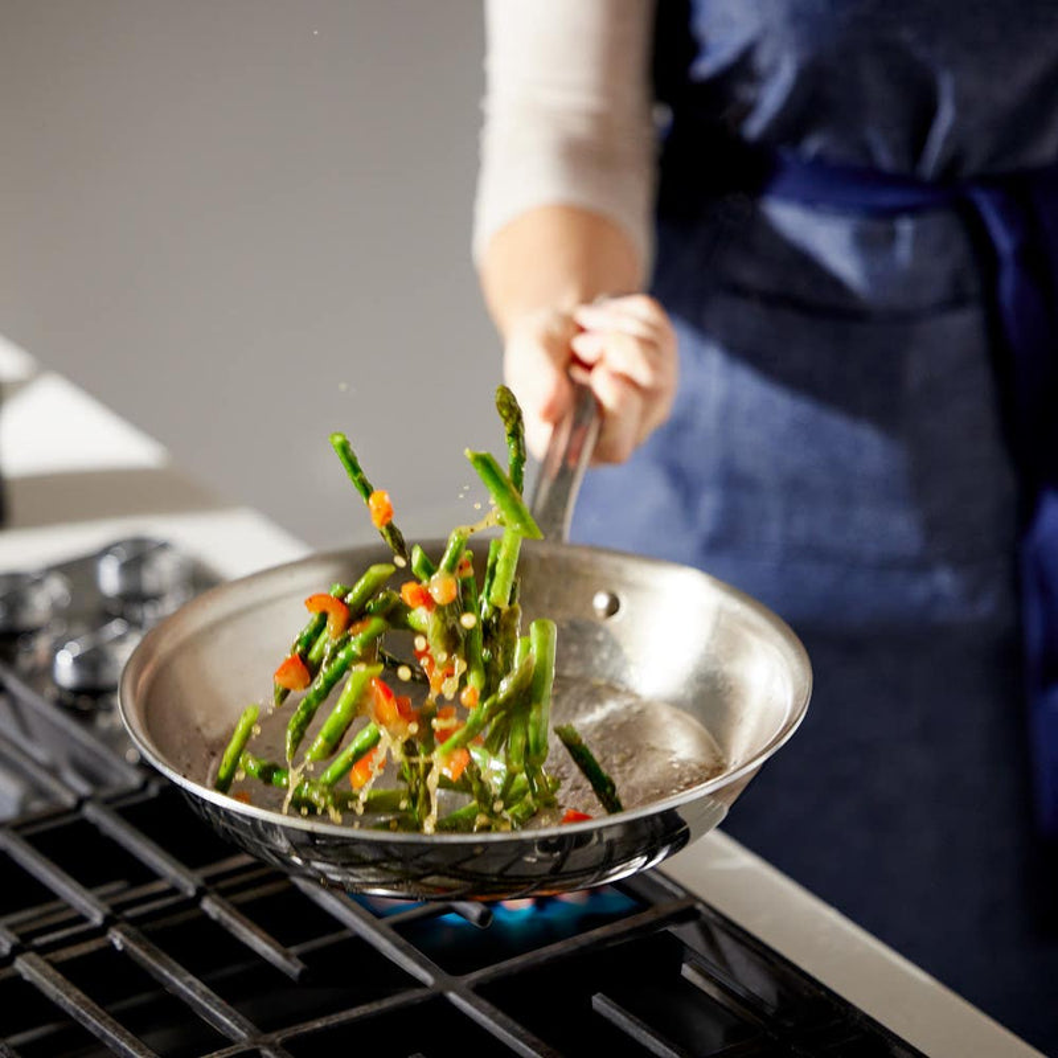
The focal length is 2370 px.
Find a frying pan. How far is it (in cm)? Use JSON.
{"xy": [611, 679], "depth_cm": 98.2}
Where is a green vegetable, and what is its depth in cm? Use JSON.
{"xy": [236, 747], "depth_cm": 88.4}
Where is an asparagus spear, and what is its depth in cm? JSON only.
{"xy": [329, 680], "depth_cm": 86.7}
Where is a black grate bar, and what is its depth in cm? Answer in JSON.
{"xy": [590, 939], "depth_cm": 91.5}
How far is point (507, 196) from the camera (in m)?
1.374
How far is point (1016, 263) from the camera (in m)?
1.391
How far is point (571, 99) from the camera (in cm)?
139.7
